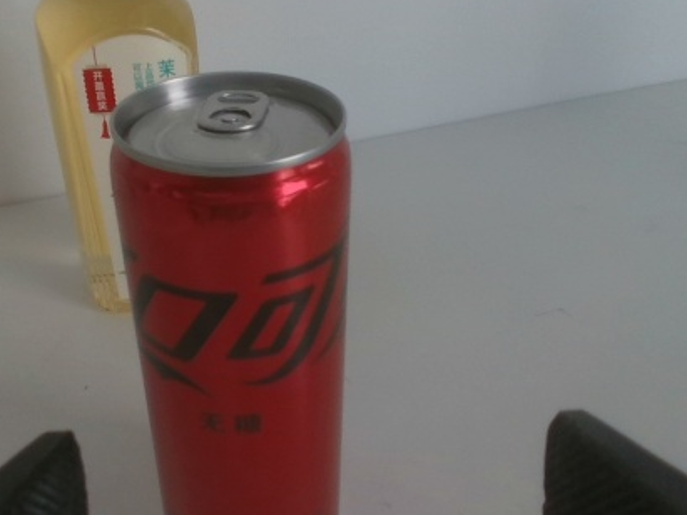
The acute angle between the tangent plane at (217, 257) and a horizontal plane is 90 degrees.
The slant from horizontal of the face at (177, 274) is 90 degrees.
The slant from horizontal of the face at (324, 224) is 85 degrees.
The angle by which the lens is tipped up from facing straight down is 59 degrees.
